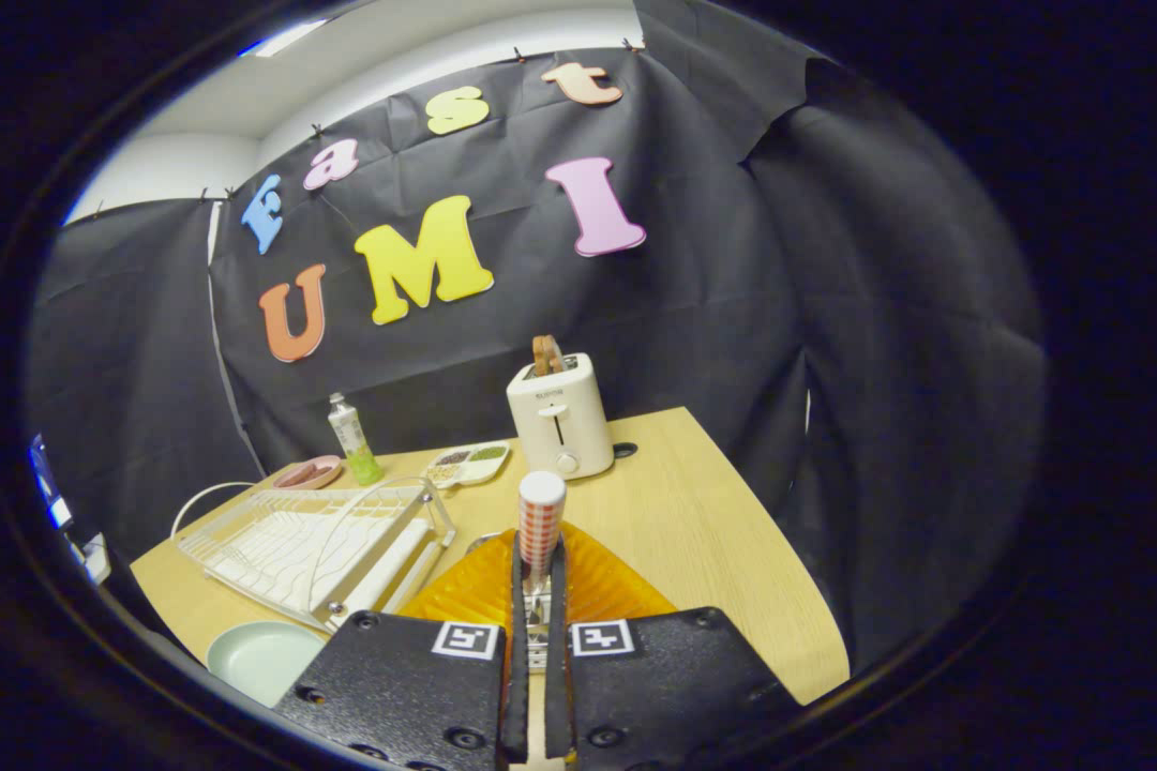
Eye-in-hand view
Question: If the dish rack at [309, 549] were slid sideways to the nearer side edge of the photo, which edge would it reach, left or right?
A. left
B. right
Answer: A

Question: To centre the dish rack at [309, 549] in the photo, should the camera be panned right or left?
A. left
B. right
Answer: A

